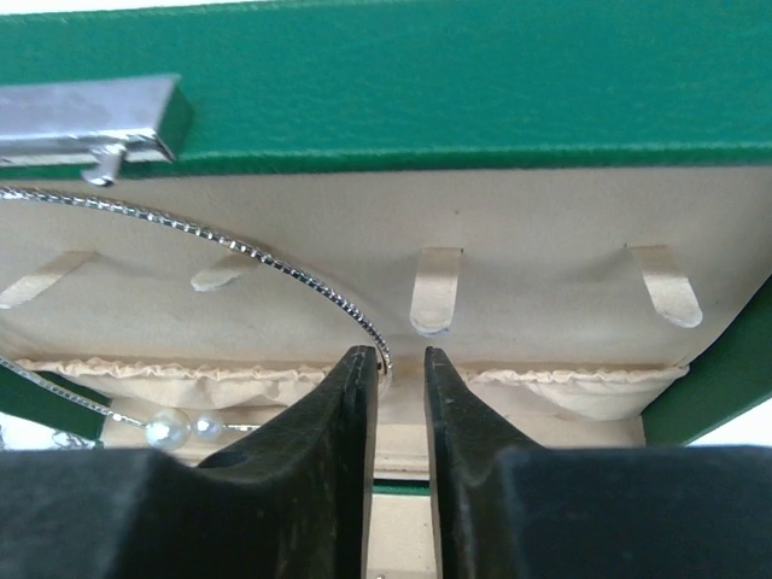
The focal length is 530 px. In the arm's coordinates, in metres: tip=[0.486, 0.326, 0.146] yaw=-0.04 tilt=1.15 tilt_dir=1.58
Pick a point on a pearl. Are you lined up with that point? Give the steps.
Pearl: pixel (168, 428)
Going straight down, the gripper lands at: (399, 359)
Offset right in the image ≈ -0.088 m
Offset up in the image ≈ -0.018 m
Image right, in the arm's axes = (cos(yaw), sin(yaw)) = (cos(-0.04), sin(-0.04)) = (0.999, -0.040)
Image up, in the arm's axes = (-sin(yaw), cos(yaw)) = (0.040, 0.999)
Move = offset right × image right + offset up × image up = -0.088 × (0.999, -0.040) + (-0.018) × (0.040, 0.999) = (-0.089, -0.014) m
New position = tip + move = (0.486, 0.326) + (-0.089, -0.014) = (0.397, 0.312) m
Distance to move = √((-0.089)² + (-0.014)²) = 0.090 m
Lined up (within 0.02 m)? 0.090 ≥ 0.02, so no
